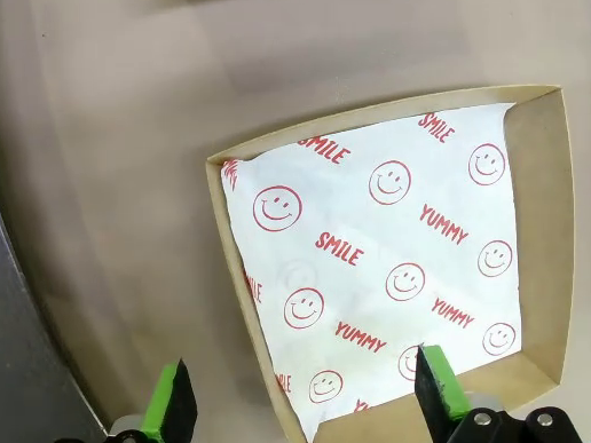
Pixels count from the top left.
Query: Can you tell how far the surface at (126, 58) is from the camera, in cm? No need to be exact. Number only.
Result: 14
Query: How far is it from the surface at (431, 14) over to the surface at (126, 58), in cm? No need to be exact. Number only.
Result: 12
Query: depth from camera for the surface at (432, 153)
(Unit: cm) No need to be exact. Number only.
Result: 16
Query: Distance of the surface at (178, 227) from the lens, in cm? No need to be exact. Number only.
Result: 16
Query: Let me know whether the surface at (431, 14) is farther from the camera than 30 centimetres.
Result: no
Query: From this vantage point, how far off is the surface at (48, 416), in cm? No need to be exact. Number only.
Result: 17
